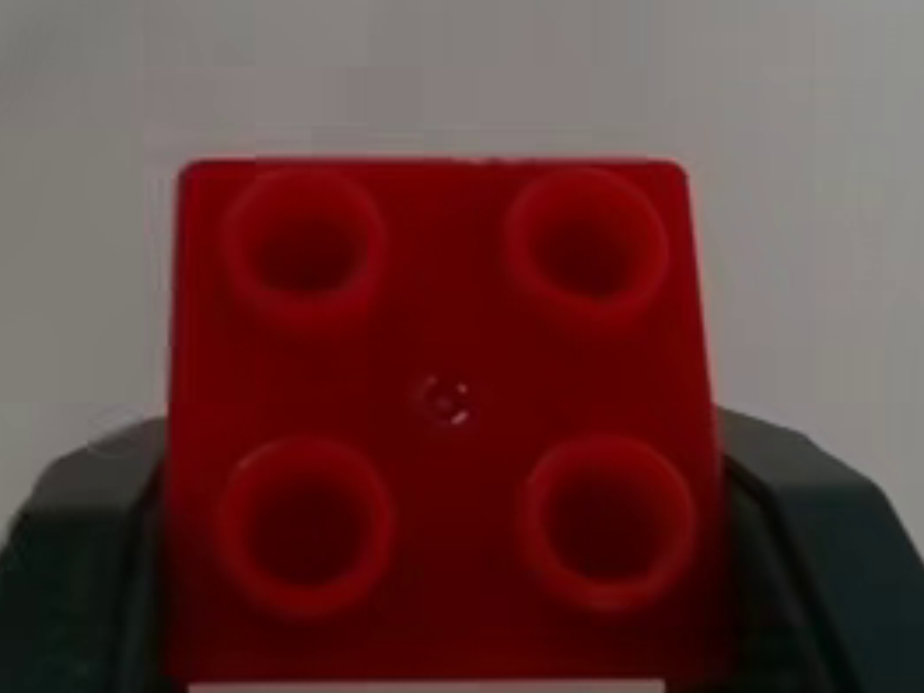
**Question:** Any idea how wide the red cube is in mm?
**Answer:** Maybe 31 millimeters.

